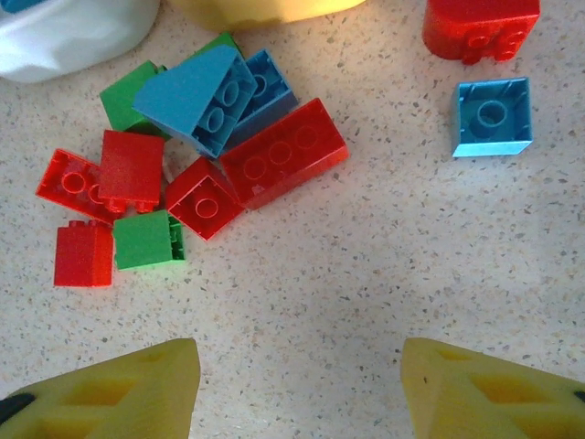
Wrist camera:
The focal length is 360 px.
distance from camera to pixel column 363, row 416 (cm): 18.8
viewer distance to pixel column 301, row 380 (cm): 19.8
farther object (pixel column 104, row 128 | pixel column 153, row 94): pixel column 104, row 128
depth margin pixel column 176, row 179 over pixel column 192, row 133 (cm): 3.3
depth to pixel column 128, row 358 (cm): 7.7
